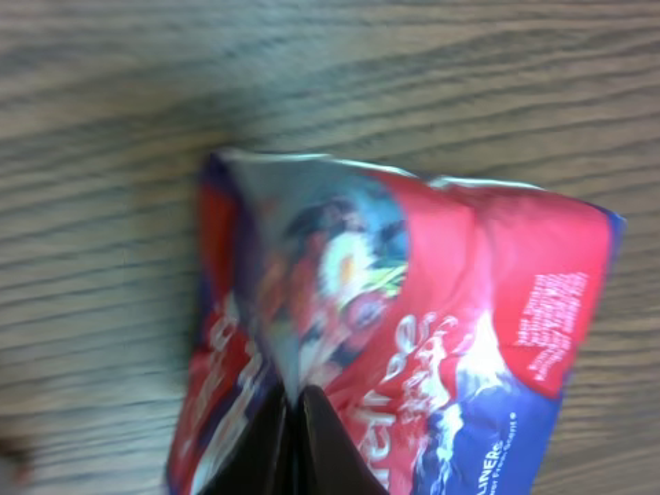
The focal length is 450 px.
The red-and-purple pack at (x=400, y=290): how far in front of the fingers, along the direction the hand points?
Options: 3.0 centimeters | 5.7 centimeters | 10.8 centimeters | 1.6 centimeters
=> 3.0 centimeters
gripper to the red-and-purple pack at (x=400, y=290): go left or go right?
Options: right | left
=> right
